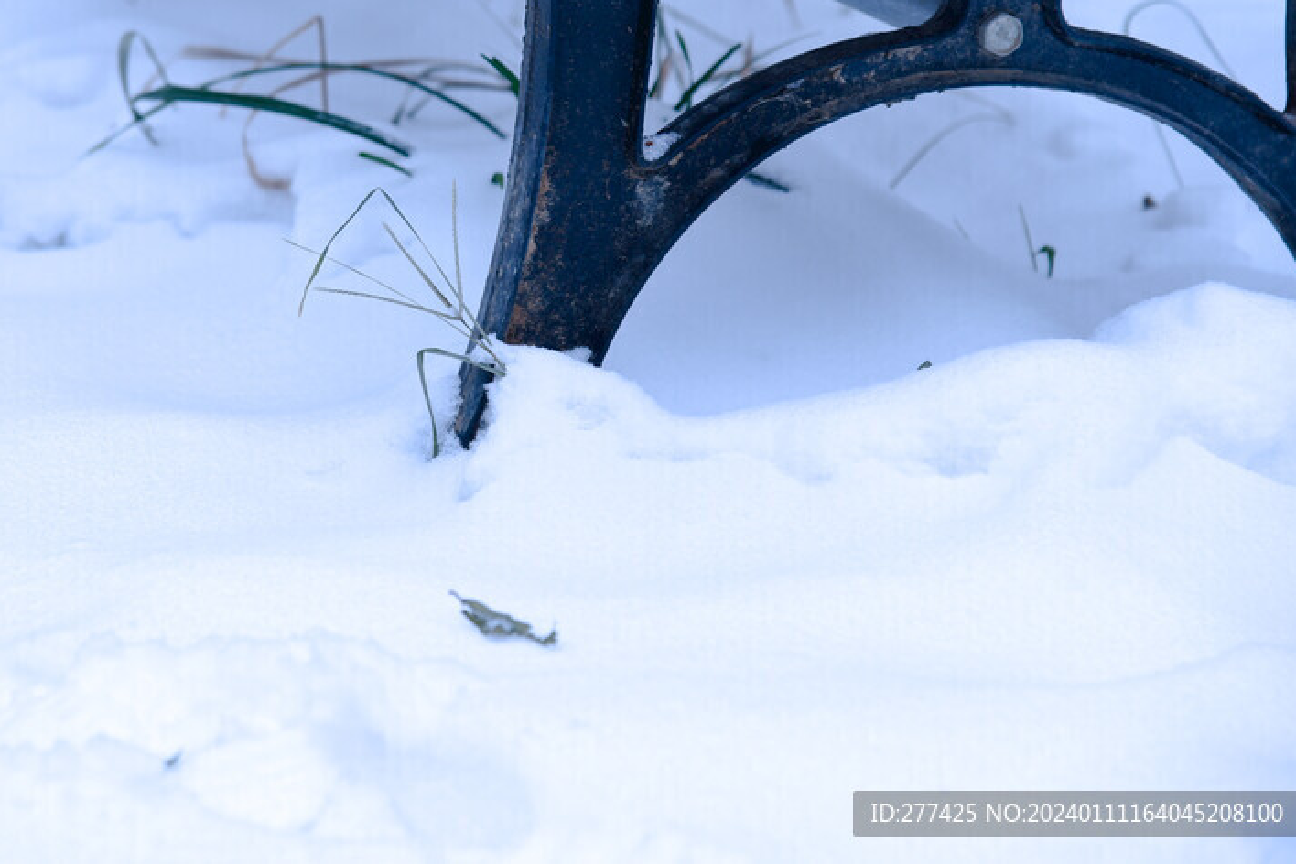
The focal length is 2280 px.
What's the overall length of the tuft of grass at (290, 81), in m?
It's about 0.220 meters long.
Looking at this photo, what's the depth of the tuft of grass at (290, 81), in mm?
About 1424 millimeters from the camera.
